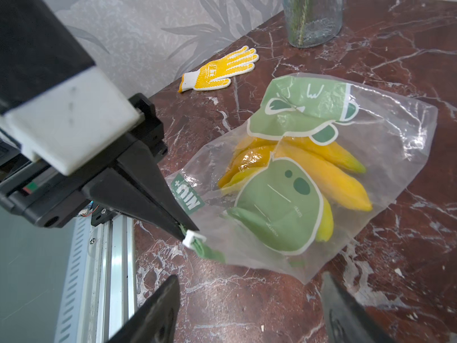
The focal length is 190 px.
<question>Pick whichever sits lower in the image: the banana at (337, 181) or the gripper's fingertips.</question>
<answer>the gripper's fingertips</answer>
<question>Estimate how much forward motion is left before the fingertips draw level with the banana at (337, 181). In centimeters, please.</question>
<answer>11.1</answer>
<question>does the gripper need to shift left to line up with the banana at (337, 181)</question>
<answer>no</answer>
